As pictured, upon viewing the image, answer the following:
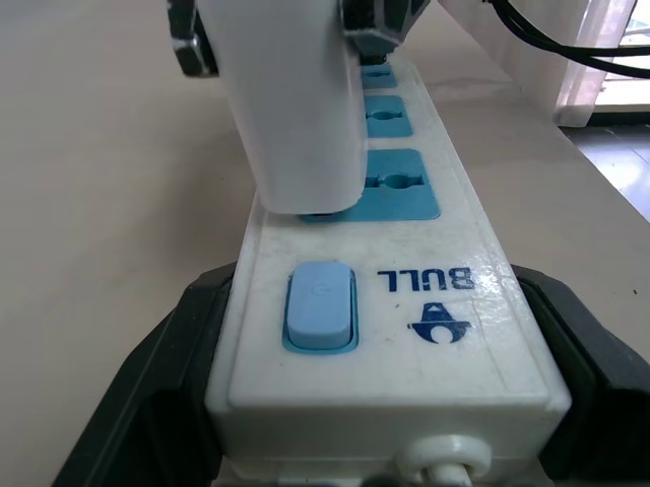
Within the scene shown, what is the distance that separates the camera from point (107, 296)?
0.122 metres

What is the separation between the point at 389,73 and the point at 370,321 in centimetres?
12.1

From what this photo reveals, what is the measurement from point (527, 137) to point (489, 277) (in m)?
0.148

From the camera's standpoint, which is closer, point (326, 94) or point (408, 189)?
point (326, 94)

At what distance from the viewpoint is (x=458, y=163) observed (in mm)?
103

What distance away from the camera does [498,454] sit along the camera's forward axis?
0.208 feet

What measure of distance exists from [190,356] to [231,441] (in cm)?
1.6

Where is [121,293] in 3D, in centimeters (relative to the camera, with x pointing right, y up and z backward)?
(-6.3, -1.5, -12.3)

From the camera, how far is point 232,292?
0.073 metres

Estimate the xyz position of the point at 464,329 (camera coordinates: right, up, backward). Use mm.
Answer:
(23, -14, -66)

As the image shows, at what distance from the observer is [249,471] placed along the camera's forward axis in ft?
0.228

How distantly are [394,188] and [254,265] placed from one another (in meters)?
0.043

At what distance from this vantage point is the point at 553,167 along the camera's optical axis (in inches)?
6.73

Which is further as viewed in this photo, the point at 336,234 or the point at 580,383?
the point at 336,234

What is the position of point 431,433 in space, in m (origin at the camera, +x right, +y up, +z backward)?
(0.016, -0.029, -0.061)

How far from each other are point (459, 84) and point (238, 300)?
0.223 metres

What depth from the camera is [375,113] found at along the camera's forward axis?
0.129m

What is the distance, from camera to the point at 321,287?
6.8cm

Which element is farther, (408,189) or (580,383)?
(408,189)

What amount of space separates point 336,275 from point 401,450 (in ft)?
0.099

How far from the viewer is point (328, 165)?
70mm
